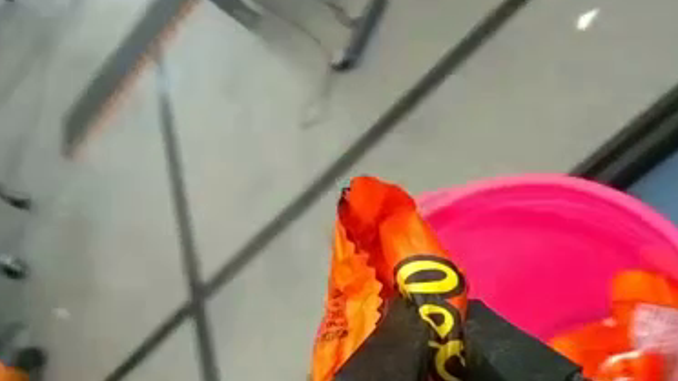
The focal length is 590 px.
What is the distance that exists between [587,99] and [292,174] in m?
0.955

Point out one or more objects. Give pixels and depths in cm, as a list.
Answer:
- pink basket [598, 247]: 20.9 cm

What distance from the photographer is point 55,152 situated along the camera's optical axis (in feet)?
11.459

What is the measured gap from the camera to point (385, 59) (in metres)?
1.853

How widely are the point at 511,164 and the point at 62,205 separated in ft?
8.313

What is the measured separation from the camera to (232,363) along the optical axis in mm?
1741

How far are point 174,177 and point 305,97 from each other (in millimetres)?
732

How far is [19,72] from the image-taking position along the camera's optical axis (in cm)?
474.8

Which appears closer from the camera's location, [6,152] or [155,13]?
[155,13]

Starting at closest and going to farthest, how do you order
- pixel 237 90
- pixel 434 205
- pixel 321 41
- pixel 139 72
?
pixel 434 205, pixel 321 41, pixel 237 90, pixel 139 72

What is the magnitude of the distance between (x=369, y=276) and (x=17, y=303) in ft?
11.038

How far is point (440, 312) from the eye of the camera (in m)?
0.094

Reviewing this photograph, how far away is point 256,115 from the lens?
2.223 m

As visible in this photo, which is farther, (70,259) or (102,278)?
(70,259)

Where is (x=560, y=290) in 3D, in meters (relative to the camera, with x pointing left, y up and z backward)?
(-0.089, -0.040, -0.229)

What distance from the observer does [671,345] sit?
0.160 meters

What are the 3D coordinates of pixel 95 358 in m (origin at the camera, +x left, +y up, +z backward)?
(0.932, -0.648, -2.298)

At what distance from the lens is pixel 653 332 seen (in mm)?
165
